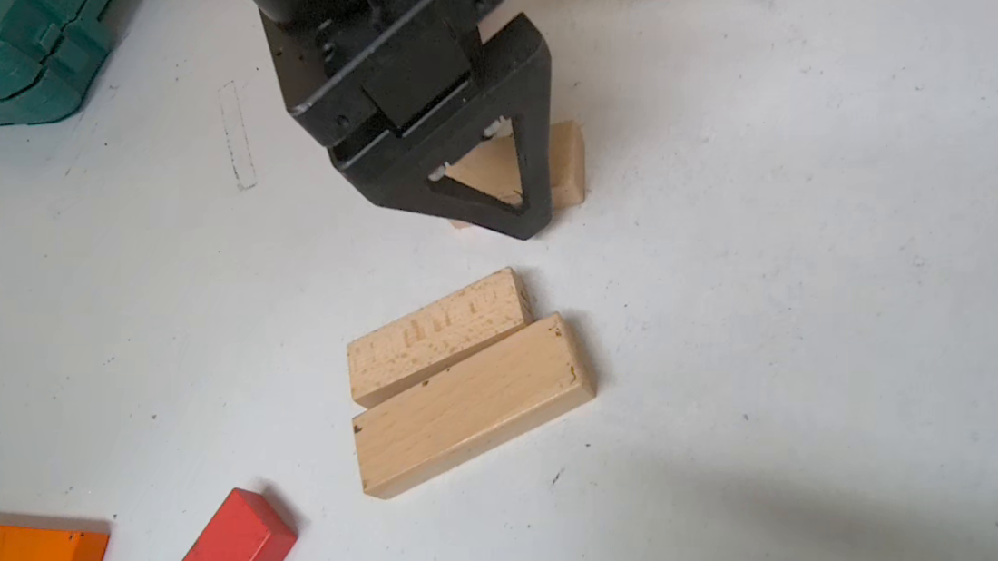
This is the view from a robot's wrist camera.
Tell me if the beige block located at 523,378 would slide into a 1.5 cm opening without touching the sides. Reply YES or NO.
NO

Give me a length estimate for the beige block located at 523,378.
around 9 cm

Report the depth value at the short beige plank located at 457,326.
around 24 cm

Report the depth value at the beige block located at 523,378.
around 22 cm

